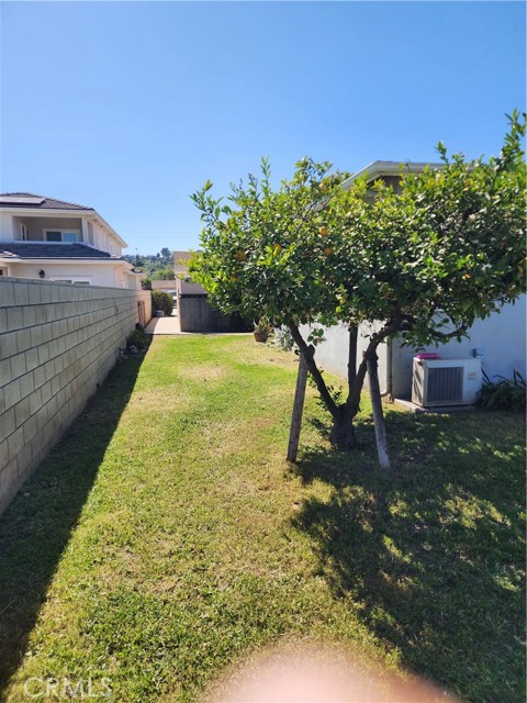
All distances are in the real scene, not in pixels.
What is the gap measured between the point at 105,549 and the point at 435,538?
2.65 metres

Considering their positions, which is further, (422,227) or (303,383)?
(303,383)

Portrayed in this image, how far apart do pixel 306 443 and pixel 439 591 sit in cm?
257

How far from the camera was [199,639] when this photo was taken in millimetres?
2117

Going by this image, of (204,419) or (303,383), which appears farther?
(204,419)

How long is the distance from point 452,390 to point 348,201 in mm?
3923

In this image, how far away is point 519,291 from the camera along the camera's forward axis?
10.4ft

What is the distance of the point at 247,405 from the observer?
648 cm

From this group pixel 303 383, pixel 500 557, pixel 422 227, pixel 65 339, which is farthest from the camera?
pixel 65 339

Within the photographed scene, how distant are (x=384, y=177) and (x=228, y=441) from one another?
652 cm

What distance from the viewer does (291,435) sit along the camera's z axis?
438cm

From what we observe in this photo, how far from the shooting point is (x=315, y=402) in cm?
662

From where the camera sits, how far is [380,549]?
2.90 meters

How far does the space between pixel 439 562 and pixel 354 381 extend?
8.27 feet

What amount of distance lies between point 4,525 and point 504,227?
4860 mm

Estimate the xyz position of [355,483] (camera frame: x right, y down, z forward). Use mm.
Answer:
(969, 1398, 3891)

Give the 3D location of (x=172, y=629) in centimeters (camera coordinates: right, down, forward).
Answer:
(-54, 165, 218)

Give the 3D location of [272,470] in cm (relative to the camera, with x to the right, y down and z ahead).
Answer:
(11, 135, 418)

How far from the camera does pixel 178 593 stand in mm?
2455

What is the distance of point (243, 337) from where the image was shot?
16625 millimetres

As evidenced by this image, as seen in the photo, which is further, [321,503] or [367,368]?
[367,368]

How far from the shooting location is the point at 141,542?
117 inches

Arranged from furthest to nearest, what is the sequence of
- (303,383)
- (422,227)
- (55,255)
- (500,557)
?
(55,255) > (303,383) > (422,227) > (500,557)
